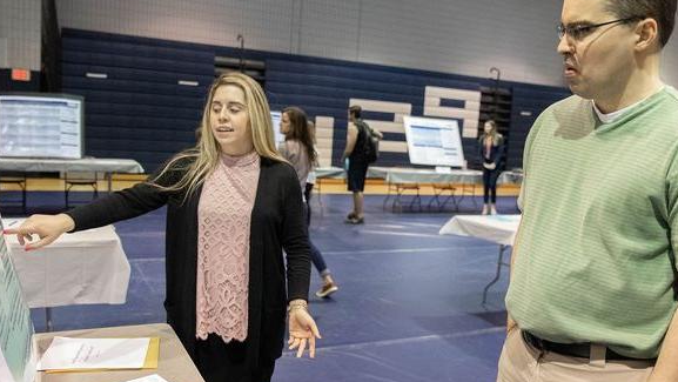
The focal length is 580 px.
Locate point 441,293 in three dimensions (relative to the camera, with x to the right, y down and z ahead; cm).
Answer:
(88, 88, 497)

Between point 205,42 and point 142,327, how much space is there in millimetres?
10503

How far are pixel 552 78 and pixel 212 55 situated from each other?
29.4ft

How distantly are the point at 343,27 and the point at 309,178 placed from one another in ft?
22.7

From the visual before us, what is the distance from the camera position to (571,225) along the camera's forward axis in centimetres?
125

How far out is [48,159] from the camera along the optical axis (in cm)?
642

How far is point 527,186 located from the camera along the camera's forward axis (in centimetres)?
147

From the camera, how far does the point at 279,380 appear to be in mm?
3069

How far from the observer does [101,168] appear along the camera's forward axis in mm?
6668

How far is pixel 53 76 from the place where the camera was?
1023 centimetres

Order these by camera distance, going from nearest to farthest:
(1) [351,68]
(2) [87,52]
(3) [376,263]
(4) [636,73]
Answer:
(4) [636,73]
(3) [376,263]
(2) [87,52]
(1) [351,68]

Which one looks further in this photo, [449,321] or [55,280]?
[449,321]

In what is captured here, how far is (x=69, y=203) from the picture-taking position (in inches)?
304

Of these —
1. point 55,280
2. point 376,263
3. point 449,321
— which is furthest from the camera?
point 376,263

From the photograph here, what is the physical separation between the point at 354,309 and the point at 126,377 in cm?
322

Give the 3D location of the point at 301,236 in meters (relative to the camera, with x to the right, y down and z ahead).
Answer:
(-0.12, 0.15, 1.88)

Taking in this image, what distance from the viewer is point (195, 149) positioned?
1967 millimetres

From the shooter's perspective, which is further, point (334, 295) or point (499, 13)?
point (499, 13)

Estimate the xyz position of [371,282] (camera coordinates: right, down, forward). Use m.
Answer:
(0.29, 0.81, 5.07)

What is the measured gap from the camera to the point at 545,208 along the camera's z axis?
4.39ft

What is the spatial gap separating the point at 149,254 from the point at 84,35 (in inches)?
247

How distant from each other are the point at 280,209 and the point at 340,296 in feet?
9.51

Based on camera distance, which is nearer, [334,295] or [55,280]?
[55,280]
